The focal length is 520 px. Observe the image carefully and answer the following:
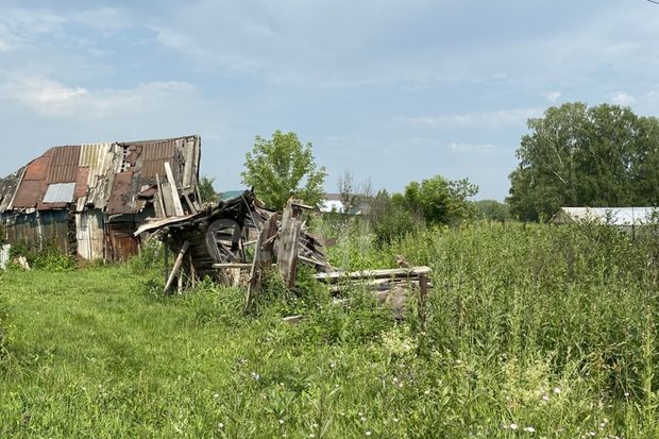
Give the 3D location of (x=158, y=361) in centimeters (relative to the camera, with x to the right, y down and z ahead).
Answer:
(-207, 172, 607)

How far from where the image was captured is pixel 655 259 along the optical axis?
848 cm

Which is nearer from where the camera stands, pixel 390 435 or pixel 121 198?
pixel 390 435

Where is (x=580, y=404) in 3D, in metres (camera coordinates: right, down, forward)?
(1.71, 1.27, 3.68)

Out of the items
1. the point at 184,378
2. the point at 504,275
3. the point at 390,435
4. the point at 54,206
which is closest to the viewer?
the point at 390,435

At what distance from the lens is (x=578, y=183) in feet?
204

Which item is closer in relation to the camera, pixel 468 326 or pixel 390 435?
pixel 390 435

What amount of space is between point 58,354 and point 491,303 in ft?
16.2

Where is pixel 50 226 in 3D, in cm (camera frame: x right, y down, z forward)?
(-1156, 32, 2054)

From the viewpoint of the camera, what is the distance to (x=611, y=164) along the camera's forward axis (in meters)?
62.9

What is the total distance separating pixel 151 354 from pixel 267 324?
6.65ft

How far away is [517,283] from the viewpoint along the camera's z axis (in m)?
7.92

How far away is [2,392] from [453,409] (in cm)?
386

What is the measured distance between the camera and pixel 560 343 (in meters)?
5.46

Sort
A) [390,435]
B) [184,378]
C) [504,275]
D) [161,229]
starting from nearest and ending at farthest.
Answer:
[390,435]
[184,378]
[504,275]
[161,229]

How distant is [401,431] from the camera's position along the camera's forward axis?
3.46 metres

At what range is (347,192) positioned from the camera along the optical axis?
32.6 m

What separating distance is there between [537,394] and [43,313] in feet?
26.9

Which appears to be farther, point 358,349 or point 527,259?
point 527,259

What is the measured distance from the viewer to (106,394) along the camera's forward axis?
4.47 metres

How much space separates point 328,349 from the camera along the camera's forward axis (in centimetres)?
636

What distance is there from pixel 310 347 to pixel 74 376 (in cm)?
296

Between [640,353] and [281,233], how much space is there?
553cm
